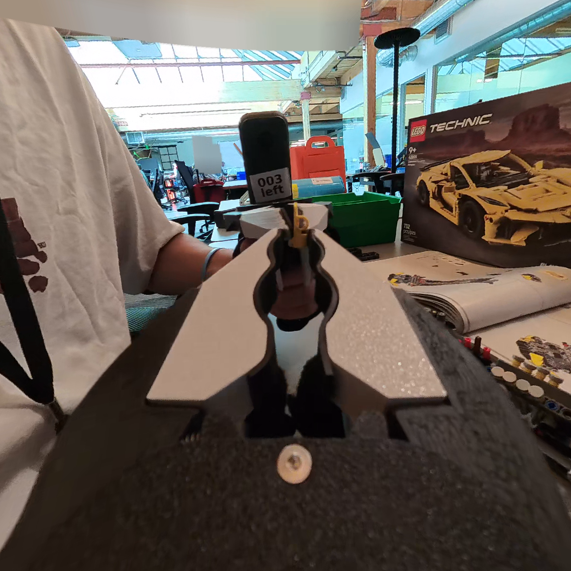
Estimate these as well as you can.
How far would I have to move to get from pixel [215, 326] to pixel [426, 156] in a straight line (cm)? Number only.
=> 61.1
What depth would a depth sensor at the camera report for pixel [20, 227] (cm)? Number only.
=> 21.3
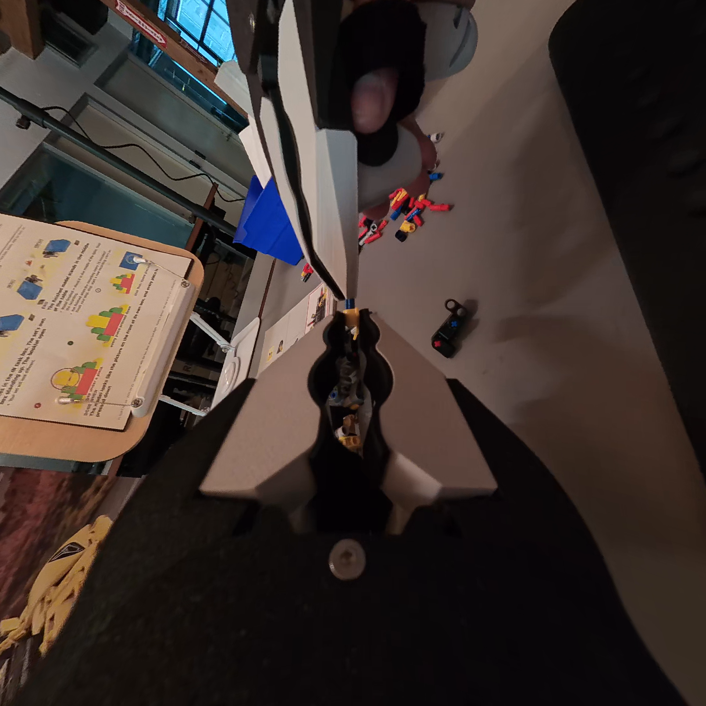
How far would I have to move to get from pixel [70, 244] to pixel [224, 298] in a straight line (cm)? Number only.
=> 371.6
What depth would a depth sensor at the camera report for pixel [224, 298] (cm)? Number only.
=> 390.1
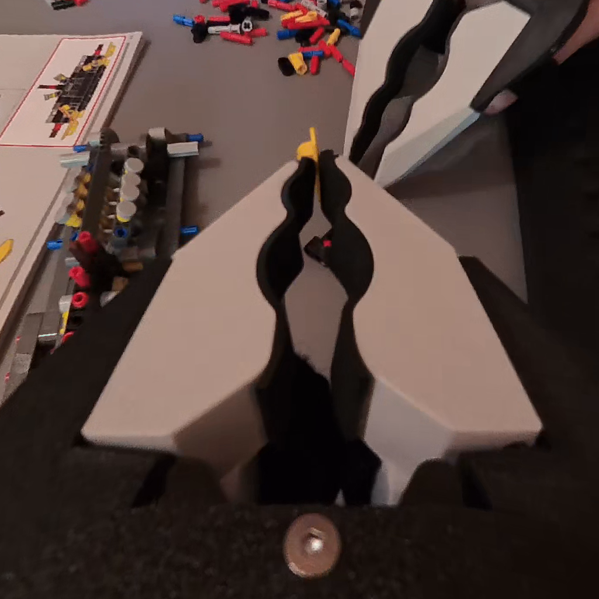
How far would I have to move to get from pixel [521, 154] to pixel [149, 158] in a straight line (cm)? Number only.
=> 19.4
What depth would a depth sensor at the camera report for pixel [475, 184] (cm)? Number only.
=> 23.7
